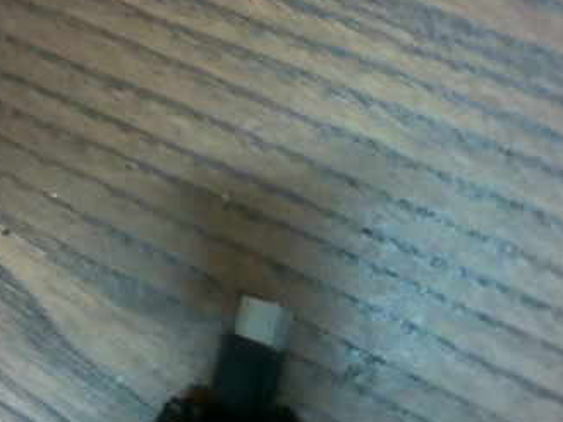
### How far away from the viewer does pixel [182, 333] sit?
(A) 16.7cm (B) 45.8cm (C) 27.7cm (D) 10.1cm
(D) 10.1cm

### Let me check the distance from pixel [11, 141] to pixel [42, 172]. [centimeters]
0.9cm.

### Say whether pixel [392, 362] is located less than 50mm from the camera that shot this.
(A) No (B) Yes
(A) No

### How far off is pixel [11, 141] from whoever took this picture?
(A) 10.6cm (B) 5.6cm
(A) 10.6cm

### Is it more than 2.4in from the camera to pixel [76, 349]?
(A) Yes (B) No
(A) Yes

